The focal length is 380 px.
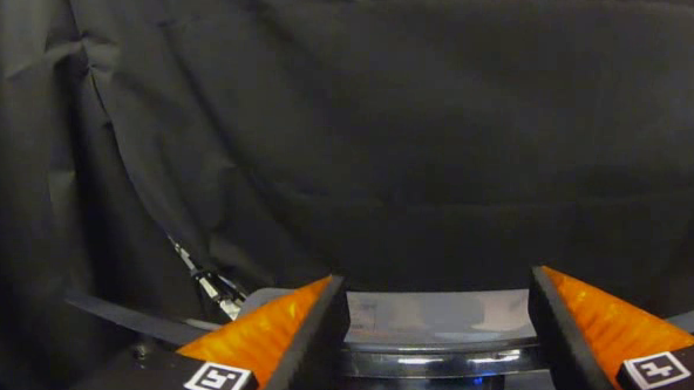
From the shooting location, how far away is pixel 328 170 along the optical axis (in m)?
0.511

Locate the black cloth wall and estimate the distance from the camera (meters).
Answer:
[427, 104], 0.411 meters

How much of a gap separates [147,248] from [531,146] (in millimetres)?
728

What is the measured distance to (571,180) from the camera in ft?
1.398

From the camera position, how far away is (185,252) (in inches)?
28.64

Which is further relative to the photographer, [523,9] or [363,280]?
[363,280]

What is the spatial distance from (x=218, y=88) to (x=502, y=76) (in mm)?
363

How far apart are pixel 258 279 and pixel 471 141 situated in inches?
20.50

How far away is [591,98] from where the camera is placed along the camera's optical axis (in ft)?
1.151

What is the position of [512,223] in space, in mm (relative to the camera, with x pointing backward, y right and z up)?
(-490, 226, -52)

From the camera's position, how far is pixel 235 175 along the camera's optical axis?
1.881 ft

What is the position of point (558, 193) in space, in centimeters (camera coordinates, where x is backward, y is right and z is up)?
(-44.3, 27.4, -0.8)

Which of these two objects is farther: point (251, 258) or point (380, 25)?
point (251, 258)

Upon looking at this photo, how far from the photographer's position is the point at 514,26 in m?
0.324

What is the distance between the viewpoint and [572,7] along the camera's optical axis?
0.291 m

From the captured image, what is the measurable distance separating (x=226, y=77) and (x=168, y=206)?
0.321 metres

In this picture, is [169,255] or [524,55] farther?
[169,255]

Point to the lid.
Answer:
[437,309]

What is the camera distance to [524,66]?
1.147ft
